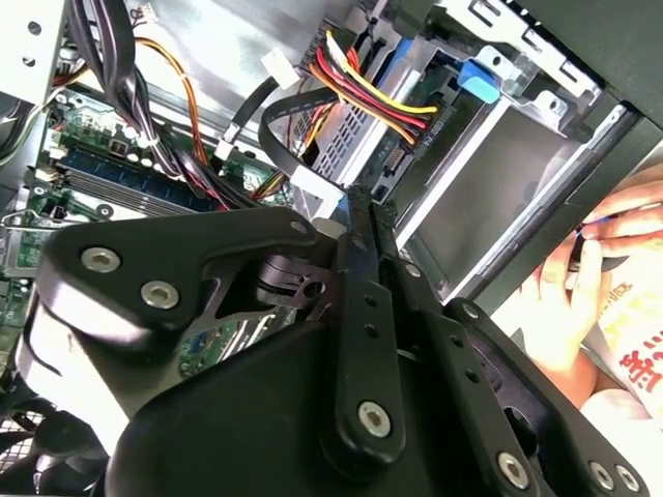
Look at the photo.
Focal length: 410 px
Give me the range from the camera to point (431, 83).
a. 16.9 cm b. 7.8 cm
a
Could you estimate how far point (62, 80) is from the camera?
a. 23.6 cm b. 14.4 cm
a
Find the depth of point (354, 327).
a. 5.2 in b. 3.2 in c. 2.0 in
b
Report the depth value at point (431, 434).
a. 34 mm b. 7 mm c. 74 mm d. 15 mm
c
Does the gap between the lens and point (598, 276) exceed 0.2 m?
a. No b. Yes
b
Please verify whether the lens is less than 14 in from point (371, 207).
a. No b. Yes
b
